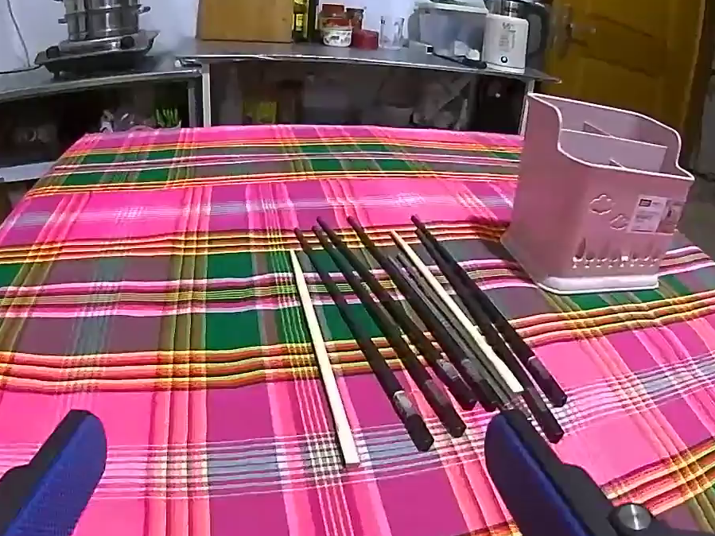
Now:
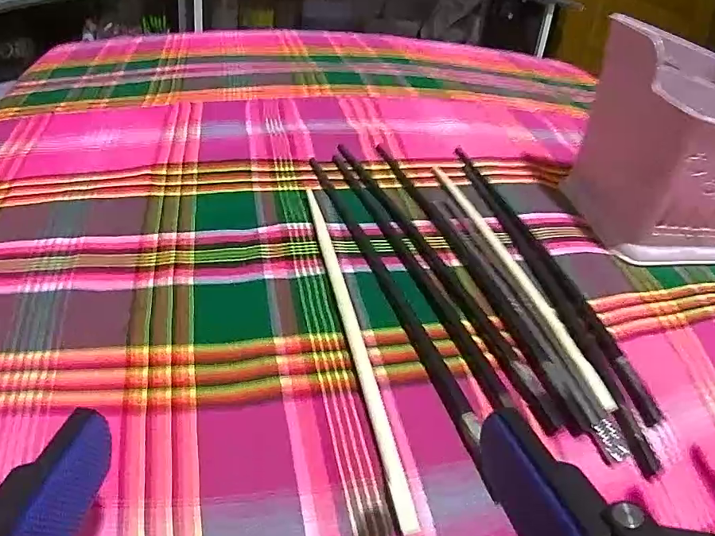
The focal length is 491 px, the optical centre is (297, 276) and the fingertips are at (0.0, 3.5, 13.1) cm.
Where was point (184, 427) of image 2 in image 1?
[197, 399]
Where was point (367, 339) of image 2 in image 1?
[328, 347]
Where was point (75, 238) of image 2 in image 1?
[117, 282]
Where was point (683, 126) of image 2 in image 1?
[584, 175]
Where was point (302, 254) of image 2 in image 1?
[284, 293]
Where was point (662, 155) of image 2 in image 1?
[569, 201]
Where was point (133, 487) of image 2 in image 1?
[159, 436]
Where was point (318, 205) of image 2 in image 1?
[298, 261]
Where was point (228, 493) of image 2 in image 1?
[226, 439]
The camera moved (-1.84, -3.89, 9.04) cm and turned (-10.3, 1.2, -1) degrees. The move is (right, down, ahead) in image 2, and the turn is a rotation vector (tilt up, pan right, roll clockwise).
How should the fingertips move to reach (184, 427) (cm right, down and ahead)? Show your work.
Match in image 1: (197, 399)
Lens distortion: small
With the camera's turn undone = (197, 399) rotated by (10.3, -1.2, 1) degrees = (188, 307)
Disparity in y = 307 - 427 = -120 px
Pixels from centre = 307 - 276 = 31 px
Depth = (focal length * move down - pixels from centre * move ahead) / disparity = (491 * (-3.89) - 31 * 9.04) / (-120) = (-1909.99 - 280.24) / (-120) = -2190.23 / (-120) = 18.3 cm
Right of the camera: about -4.4 cm
Down from the camera: about 5.9 cm
From the fingertips = (right, down, depth) - fingertips = (-4.4, 5.9, 18.3) - (0.0, 3.5, 13.1) = (-4.4, 2.4, 5.2) cm
Between the fingers? no
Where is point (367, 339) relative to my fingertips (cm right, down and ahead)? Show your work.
Match in image 1: (328, 347)
Lens distortion: small
With the camera's turn undone = (328, 347) rotated by (10.3, -1.2, 1) degrees = (317, 259)
Disparity in y = 259 - 339 = -80 px
Pixels from centre = 259 - 276 = -17 px
Depth = (focal length * move down - pixels from centre * move ahead) / disparity = (491 * (-3.89) - (-17) * 9.04) / (-80) = (-1909.99 - (-153.68)) / (-80) = -1756.31 / (-80) = 22.0 cm
Right of the camera = (x - centre x) * depth / focal length = (367 - 297) * 22.0 / 491 = 3.1 cm
Down from the camera = (y - centre y) * depth / focal length = (339 - 276) * 22.0 / 491 = 2.8 cm
From the fingertips = (right, down, depth) - fingertips = (3.1, 2.8, 22.0) - (0.0, 3.5, 13.1) = (3.1, -0.7, 8.9) cm
Between the fingers? no
